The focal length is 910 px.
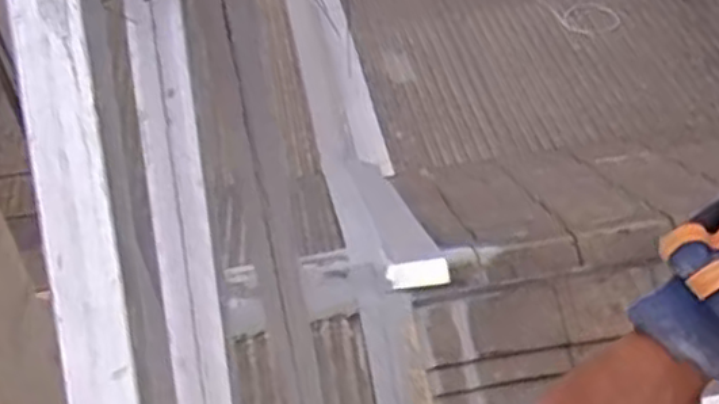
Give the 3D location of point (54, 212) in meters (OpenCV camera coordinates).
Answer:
(-0.141, 0.005, 0.418)

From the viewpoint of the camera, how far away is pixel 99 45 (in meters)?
0.41

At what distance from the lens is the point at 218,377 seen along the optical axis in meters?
0.57

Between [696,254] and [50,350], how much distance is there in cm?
61.4

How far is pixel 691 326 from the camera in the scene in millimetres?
458

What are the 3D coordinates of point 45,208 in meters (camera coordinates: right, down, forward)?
(-0.146, 0.003, 0.418)

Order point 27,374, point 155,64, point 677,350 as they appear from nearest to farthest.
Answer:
point 677,350 < point 155,64 < point 27,374

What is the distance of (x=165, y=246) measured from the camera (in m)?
0.55

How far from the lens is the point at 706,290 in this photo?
44.5 cm

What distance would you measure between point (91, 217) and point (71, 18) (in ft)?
0.30

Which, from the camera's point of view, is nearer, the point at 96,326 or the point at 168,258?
the point at 96,326

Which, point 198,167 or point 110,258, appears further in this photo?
point 198,167

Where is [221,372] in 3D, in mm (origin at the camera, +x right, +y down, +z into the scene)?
(-87, 107, 572)

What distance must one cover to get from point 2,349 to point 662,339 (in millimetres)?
544

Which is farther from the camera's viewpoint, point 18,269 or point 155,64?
point 18,269

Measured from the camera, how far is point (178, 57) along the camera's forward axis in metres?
0.54

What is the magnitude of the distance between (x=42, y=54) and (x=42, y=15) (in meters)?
0.02

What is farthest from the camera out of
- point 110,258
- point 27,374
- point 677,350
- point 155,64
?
point 27,374

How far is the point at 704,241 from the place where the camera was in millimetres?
461

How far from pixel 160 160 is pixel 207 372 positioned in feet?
0.44

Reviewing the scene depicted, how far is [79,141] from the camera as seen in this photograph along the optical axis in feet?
1.35

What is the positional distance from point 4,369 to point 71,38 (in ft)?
1.49

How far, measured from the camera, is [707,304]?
44.7 cm
